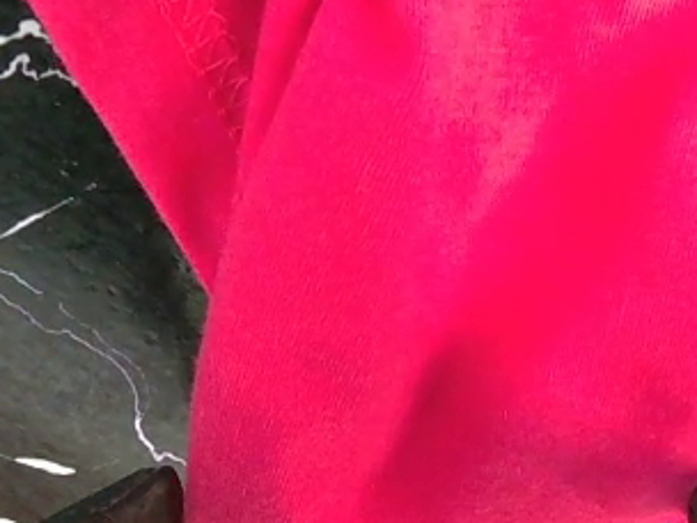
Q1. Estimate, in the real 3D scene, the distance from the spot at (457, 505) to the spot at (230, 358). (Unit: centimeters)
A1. 4.0 centimeters

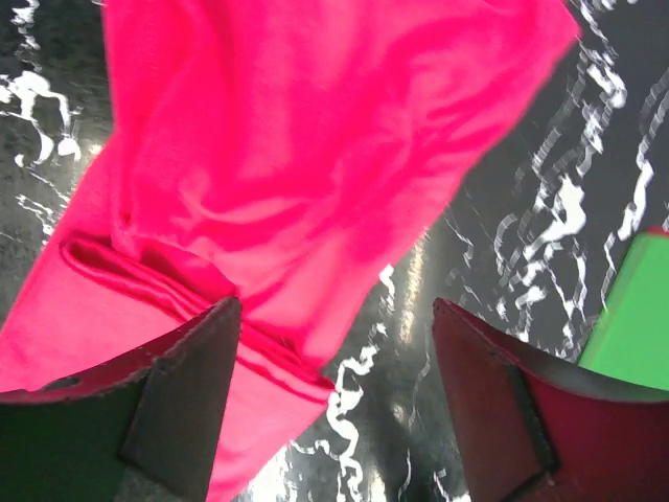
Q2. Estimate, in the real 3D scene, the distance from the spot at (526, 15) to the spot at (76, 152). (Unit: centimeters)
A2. 24.5 centimeters

